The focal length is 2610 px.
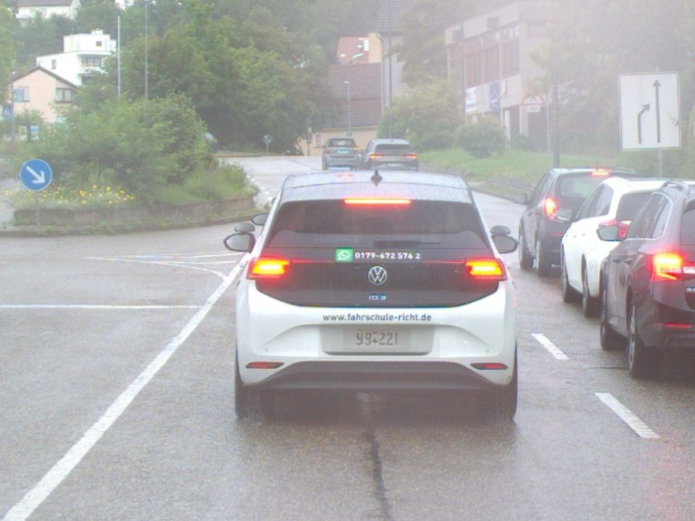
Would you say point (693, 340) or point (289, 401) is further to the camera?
point (693, 340)

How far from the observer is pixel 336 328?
611 inches

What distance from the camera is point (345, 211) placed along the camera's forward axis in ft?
51.5

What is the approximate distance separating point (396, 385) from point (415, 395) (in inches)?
5.1

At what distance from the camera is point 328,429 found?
15.8 m

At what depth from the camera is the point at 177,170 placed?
169 ft

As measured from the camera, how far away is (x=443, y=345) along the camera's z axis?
1536 cm

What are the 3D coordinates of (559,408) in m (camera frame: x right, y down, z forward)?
(1.42, 0.99, 17.40)

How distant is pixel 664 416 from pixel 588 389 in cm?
186

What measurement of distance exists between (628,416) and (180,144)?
35342 millimetres

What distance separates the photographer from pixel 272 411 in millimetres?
15668

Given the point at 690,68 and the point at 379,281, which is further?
the point at 690,68

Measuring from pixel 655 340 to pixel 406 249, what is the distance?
15.4 ft

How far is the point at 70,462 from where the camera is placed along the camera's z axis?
13978 mm

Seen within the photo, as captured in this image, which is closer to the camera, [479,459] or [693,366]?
[479,459]

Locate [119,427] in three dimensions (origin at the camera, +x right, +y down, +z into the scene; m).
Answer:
(-1.39, 1.01, 15.89)

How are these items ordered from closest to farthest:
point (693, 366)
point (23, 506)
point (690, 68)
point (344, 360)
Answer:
point (23, 506), point (344, 360), point (693, 366), point (690, 68)

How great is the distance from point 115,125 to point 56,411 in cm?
3417

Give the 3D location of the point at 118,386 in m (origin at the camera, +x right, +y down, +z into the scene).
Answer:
(-1.66, 0.91, 18.93)

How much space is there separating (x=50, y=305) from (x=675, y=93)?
2779 centimetres

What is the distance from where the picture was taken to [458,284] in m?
15.5

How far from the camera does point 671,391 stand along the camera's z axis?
62.0 feet

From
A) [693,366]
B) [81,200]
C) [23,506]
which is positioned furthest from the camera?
[81,200]
